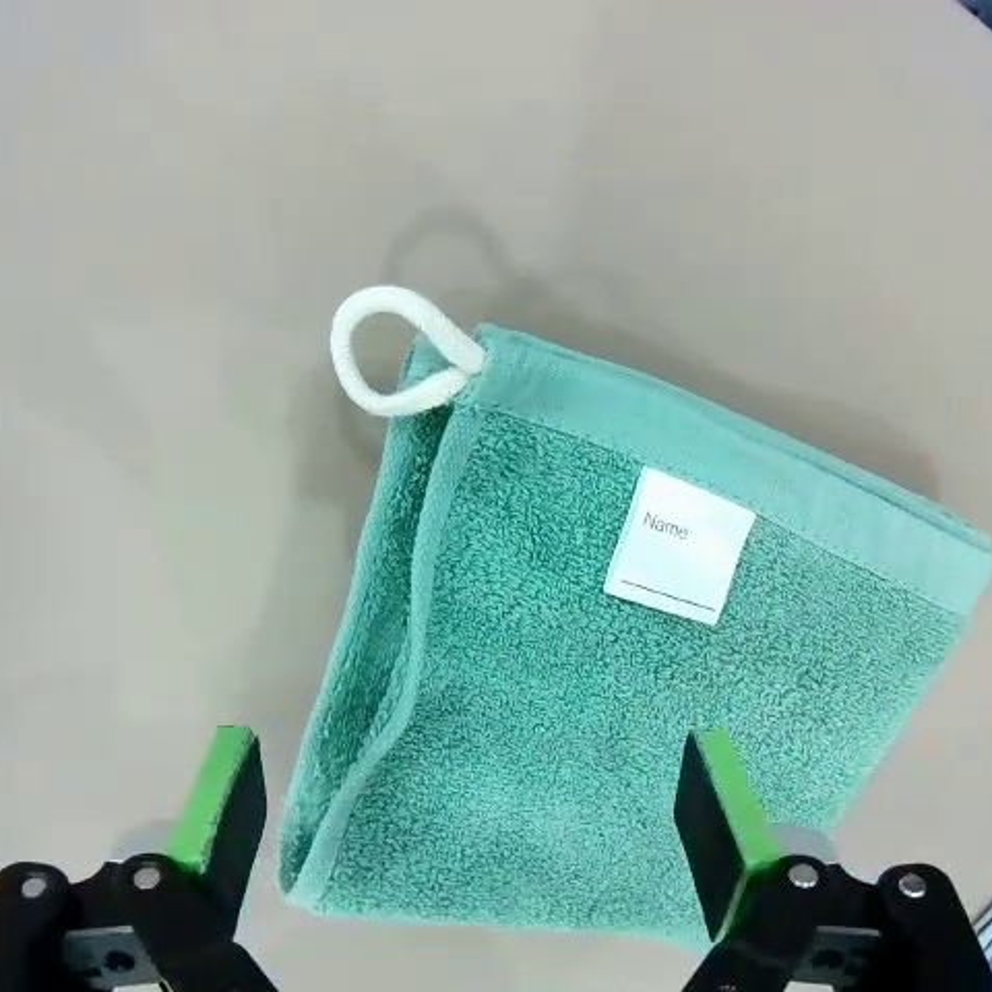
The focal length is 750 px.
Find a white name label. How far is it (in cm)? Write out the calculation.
Pixel: (678, 544)
Opposite edges: (659, 609), (700, 488)
Size in the image = √((700 − 659)² + (609 − 488)²) = 128 px
Actual size ≈ 3.1 cm
Distance = focal length × actual size ÷ size in the image = 750 × 3.1 ÷ 128 = 18.2 cm
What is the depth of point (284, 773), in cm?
22.2
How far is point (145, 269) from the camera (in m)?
0.164
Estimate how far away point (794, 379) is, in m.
0.182
